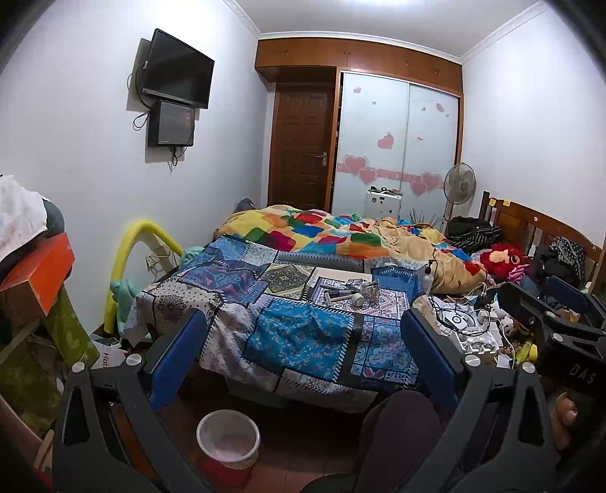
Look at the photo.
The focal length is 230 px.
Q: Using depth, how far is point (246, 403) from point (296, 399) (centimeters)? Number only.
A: 37.0
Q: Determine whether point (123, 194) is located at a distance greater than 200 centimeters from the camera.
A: No.
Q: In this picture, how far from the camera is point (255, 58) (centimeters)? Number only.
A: 213.3
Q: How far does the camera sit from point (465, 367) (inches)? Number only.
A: 2.6
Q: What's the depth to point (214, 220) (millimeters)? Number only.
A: 2142
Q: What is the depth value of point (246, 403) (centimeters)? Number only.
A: 76.1
